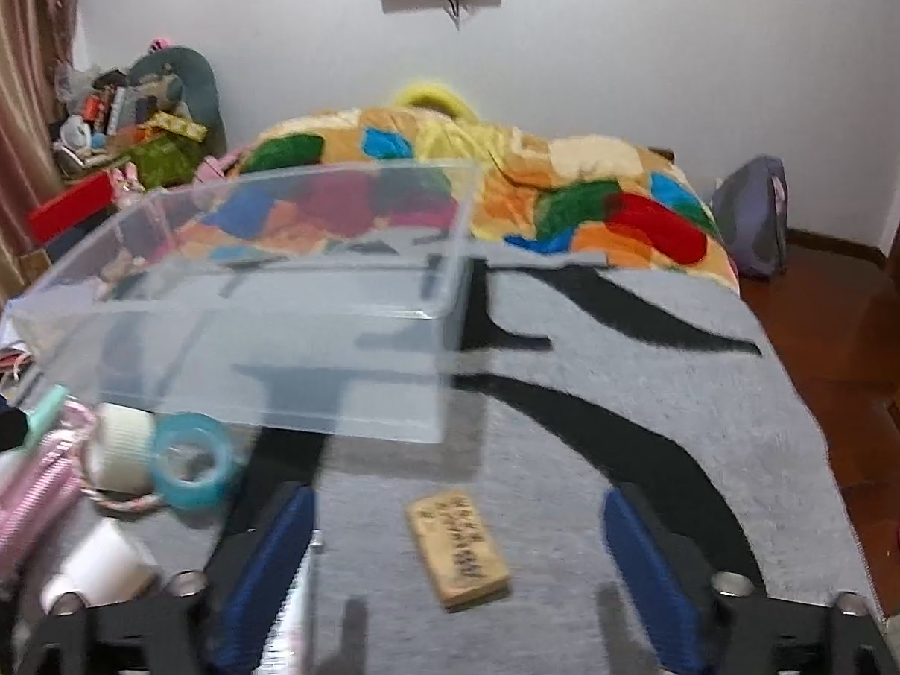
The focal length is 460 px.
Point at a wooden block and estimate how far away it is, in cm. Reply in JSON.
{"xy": [458, 547], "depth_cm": 14.7}
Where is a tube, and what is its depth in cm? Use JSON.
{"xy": [287, 647], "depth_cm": 11.8}
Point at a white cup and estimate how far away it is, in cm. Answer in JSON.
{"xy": [100, 565], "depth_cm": 12.0}
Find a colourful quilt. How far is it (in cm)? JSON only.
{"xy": [540, 178], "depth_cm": 74.9}
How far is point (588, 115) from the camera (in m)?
1.45
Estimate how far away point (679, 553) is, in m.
0.08
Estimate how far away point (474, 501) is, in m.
0.17
